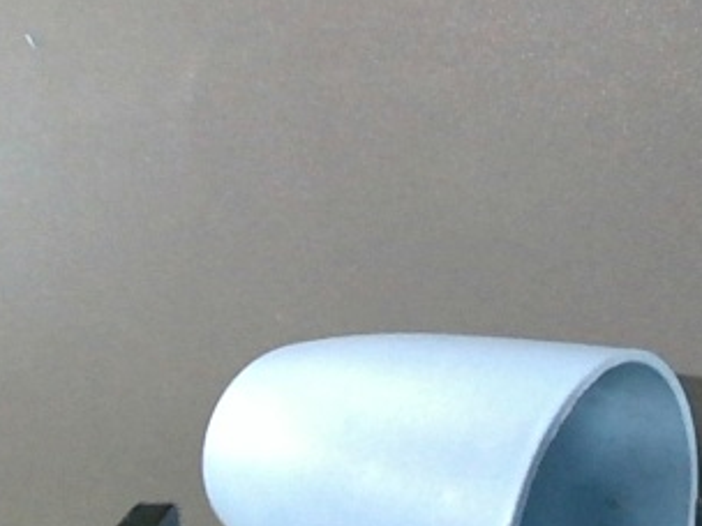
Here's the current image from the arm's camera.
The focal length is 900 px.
<question>Please tell me the depth of the spot at pixel column 234, row 259 as seen from the camera. In centimeters, please.</question>
<answer>31.2 centimetres</answer>
<question>Where along the depth axis is the cup located at column 446, row 524, counting from the camera in centimeters?</question>
<answer>16.5 centimetres</answer>
<question>Distance of the spot at pixel column 312, row 26 from the lens in centimeters?</question>
<answer>28.7 centimetres</answer>
<question>For this image, determine the depth of the spot at pixel column 592, row 197. In centimeters, please.</question>
<answer>22.3 centimetres</answer>
<question>What distance separates the spot at pixel column 462, row 425 from the camera in centimeters?</question>
<answer>17.2 centimetres</answer>
<question>Which is further into the scene, the spot at pixel column 680, row 453 or the spot at pixel column 340, row 91?</question>
<answer>the spot at pixel column 340, row 91</answer>
